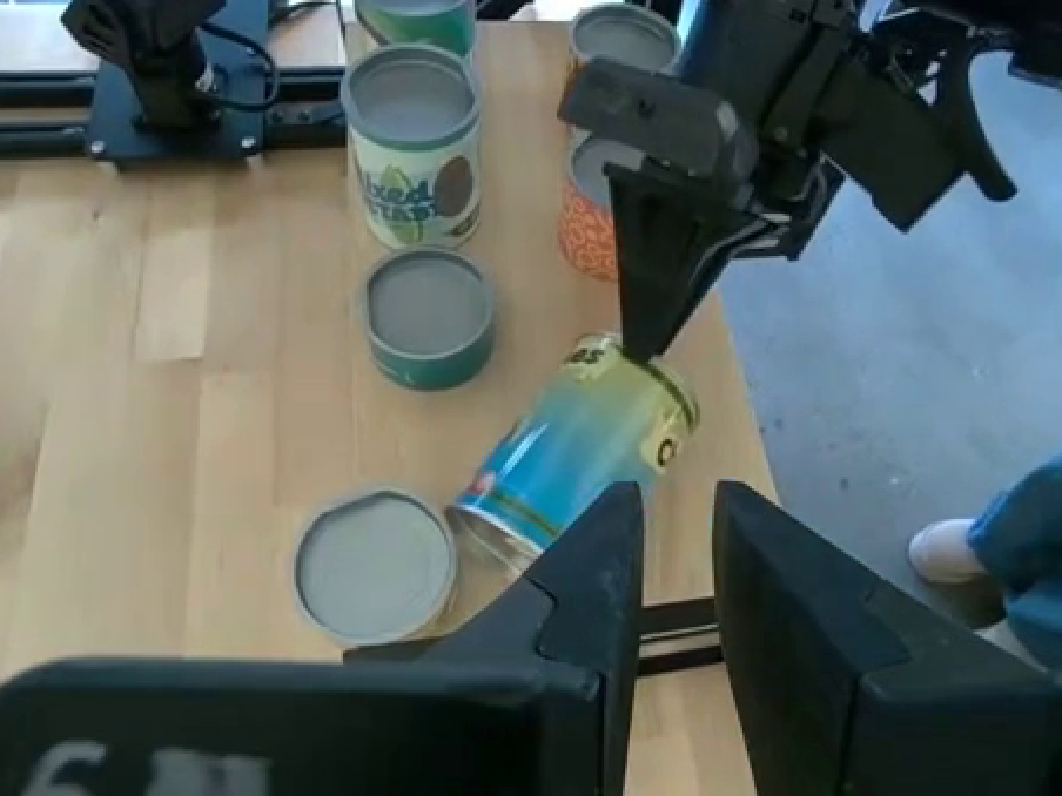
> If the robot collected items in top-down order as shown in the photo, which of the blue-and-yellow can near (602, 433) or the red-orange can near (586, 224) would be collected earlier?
the red-orange can
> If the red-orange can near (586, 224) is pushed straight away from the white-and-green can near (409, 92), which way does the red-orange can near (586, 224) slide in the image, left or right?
right
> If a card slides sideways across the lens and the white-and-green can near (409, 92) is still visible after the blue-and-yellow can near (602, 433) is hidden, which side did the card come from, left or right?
right
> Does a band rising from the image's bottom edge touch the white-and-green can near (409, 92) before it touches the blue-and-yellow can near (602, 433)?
no
